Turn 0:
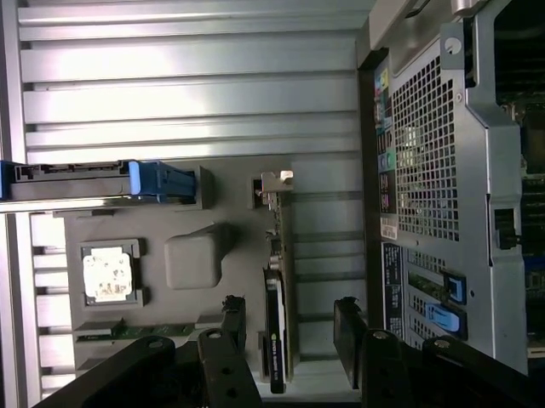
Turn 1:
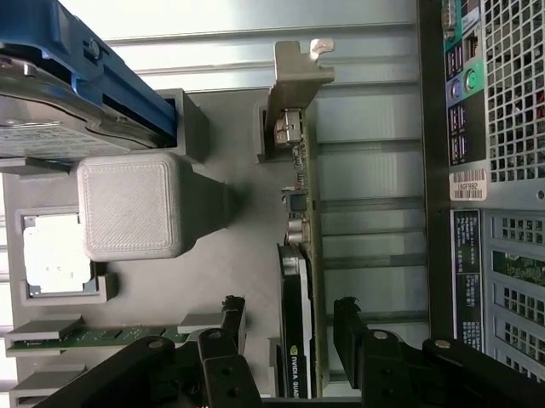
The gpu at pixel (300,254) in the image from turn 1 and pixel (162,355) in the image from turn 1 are 8.0 centimeters apart.
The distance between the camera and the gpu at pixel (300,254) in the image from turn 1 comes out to 15.7 centimeters.
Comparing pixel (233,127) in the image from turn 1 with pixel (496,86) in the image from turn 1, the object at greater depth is pixel (233,127) in the image from turn 1.
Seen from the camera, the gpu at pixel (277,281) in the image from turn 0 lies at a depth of 25.1 centimeters.
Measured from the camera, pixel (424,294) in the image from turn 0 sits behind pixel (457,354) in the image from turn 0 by 18.2 centimeters.
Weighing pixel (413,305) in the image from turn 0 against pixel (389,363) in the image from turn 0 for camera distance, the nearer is pixel (389,363) in the image from turn 0.
